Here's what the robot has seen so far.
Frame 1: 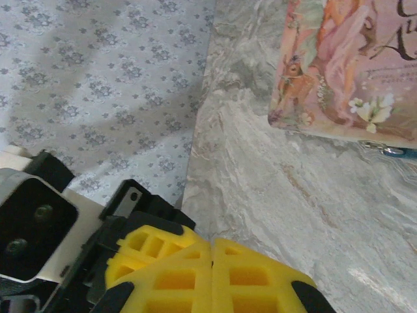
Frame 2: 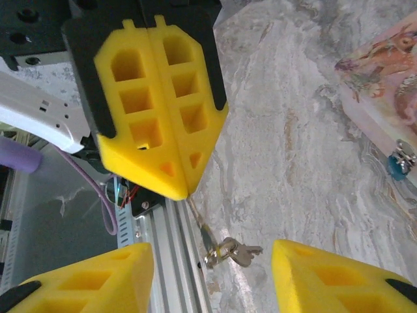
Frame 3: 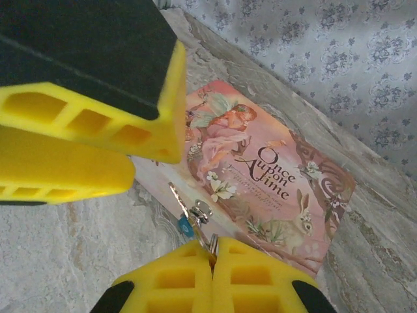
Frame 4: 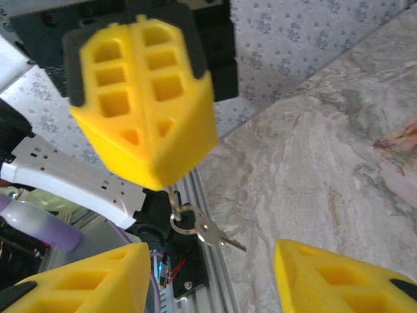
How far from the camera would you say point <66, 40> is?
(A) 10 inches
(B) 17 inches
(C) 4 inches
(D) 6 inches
C
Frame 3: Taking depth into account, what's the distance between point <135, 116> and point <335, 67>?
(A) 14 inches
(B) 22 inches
B
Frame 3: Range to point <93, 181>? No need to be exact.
4 inches
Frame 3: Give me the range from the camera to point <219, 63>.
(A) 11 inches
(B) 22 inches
B
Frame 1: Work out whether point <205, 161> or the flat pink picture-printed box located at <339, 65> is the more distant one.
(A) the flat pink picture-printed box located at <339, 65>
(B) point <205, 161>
B
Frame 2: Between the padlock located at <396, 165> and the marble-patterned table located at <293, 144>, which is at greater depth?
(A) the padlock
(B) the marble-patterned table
B
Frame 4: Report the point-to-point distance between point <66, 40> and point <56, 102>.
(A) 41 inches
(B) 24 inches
B
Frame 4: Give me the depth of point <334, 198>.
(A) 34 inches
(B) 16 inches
B
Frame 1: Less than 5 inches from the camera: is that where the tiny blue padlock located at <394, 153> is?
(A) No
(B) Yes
A
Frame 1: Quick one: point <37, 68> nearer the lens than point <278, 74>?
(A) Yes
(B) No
B
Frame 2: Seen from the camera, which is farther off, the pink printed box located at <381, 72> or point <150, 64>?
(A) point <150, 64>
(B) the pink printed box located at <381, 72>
B
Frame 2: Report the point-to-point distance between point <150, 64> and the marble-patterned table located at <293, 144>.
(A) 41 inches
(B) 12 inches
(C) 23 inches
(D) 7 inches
B
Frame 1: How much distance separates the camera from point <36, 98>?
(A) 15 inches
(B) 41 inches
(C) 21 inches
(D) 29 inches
C
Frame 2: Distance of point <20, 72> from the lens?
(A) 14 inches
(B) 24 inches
B
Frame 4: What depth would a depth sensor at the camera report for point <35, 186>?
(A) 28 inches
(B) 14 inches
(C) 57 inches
B
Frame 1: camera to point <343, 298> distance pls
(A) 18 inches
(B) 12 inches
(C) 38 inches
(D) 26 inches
B
